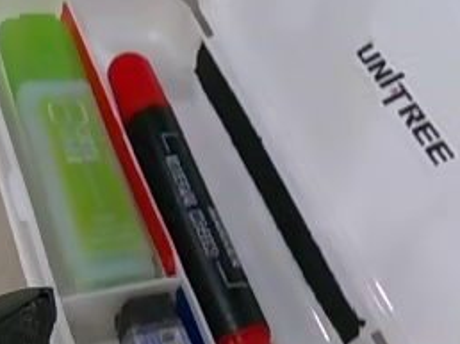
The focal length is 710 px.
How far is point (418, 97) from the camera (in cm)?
22.8
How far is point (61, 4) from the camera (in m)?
0.271
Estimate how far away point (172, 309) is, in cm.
20.3
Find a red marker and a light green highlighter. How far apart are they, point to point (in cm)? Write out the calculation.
Red marker: pixel (189, 207), depth ≈ 22.5 cm
Light green highlighter: pixel (73, 147), depth ≈ 22.7 cm
Gap in the image plane ≈ 4.3 cm
Depth gap = 22.7 − 22.5 = 0.2 cm
Total distance = √(gap in the image plane² + depth gap²) = √(4.3² + 0.2²) = 4.3 cm
